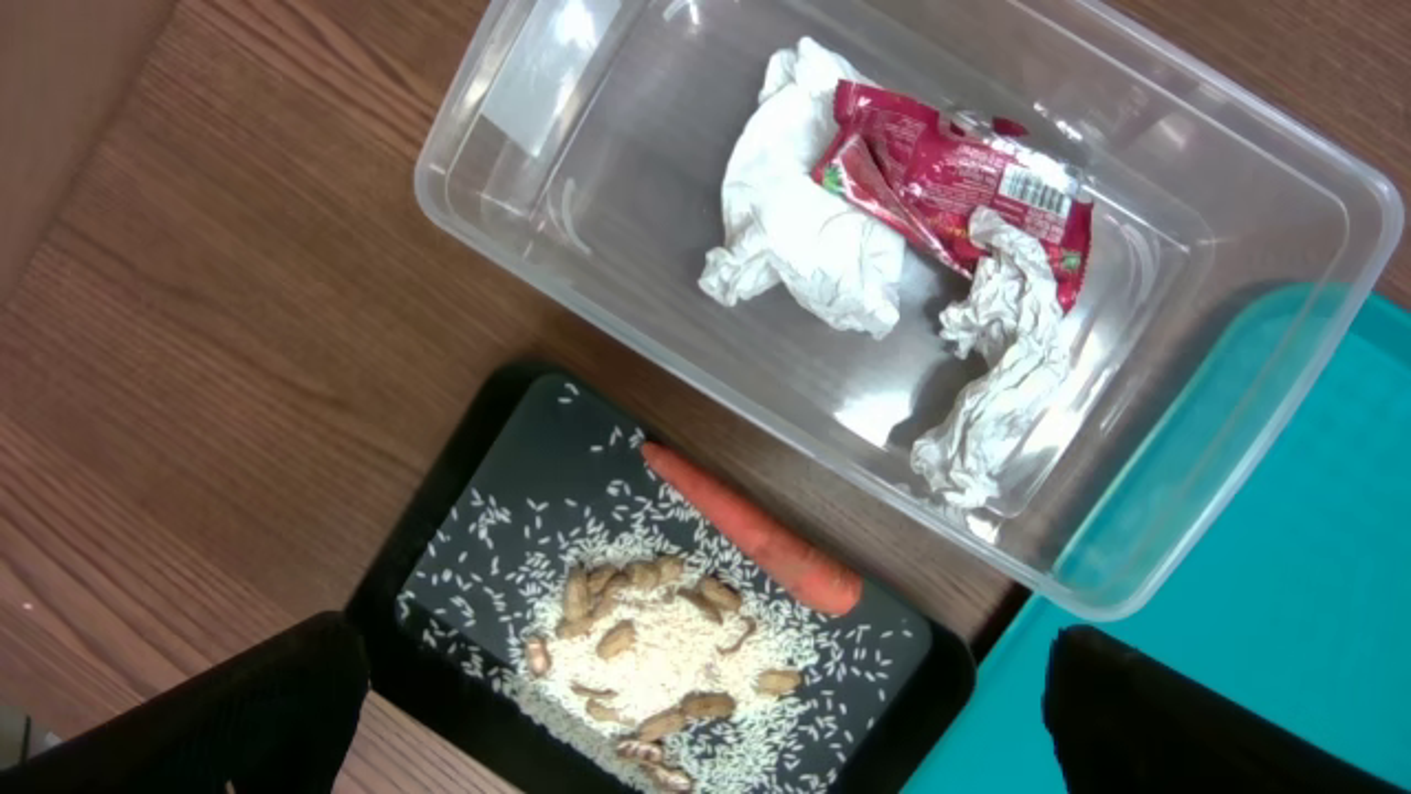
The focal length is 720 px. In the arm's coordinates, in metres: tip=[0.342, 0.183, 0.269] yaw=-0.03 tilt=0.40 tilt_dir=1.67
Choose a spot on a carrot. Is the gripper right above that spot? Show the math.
Carrot: at (816, 576)
Spot straight below the gripper: (734, 435)
Gap right in the image ~ 0.041 m
Gap up in the image ~ -0.064 m
Image right, in the arm's axes = (cos(yaw), sin(yaw)) = (cos(-0.03), sin(-0.03)) = (1.000, -0.030)
Image up, in the arm's axes = (-sin(yaw), cos(yaw)) = (0.030, 1.000)
Move = gap right * image right + gap up * image up = 0.041 * (1.000, -0.030) + (-0.064) * (0.030, 1.000) = (0.039, -0.065) m
Target = tip + move = (0.342, 0.183) + (0.039, -0.065) = (0.381, 0.118) m
Distance to move = sqrt(0.039**2 + (-0.065)**2) = 0.076 m
Lined up (within 0.02 m)? 0.076 >= 0.02, so no
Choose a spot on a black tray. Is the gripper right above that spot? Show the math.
Black tray: at (565, 440)
Spot straight below the gripper: (734, 435)
Gap right in the image ~ -0.087 m
Gap up in the image ~ -0.003 m
Image right, in the arm's axes = (cos(yaw), sin(yaw)) = (cos(-0.03), sin(-0.03)) = (1.000, -0.030)
Image up, in the arm's axes = (-sin(yaw), cos(yaw)) = (0.030, 1.000)
Move = gap right * image right + gap up * image up = -0.087 * (1.000, -0.030) + (-0.003) * (0.030, 1.000) = (-0.087, 0.000) m
Target = tip + move = (0.342, 0.183) + (-0.087, 0.000) = (0.255, 0.183) m
Distance to move = sqrt((-0.087)**2 + 0.000**2) = 0.087 m
Lined up (within 0.02 m)? 0.087 >= 0.02, so no
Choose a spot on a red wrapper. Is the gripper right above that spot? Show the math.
Red wrapper: at (918, 166)
Spot straight below the gripper: (734, 435)
Gap right in the image ~ 0.078 m
Gap up in the image ~ 0.124 m
Image right, in the arm's axes = (cos(yaw), sin(yaw)) = (cos(-0.03), sin(-0.03)) = (1.000, -0.030)
Image up, in the arm's axes = (-sin(yaw), cos(yaw)) = (0.030, 1.000)
Move = gap right * image right + gap up * image up = 0.078 * (1.000, -0.030) + 0.124 * (0.030, 1.000) = (0.082, 0.122) m
Target = tip + move = (0.342, 0.183) + (0.082, 0.122) = (0.424, 0.305) m
Distance to move = sqrt(0.082**2 + 0.122**2) = 0.147 m
Lined up (within 0.02 m)? 0.147 >= 0.02, so no
